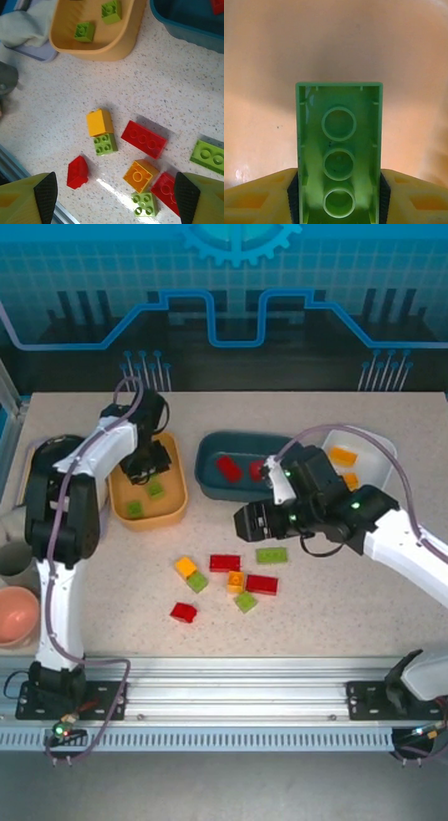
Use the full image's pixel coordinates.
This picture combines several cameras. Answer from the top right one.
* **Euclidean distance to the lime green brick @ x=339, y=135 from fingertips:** 0.8 in
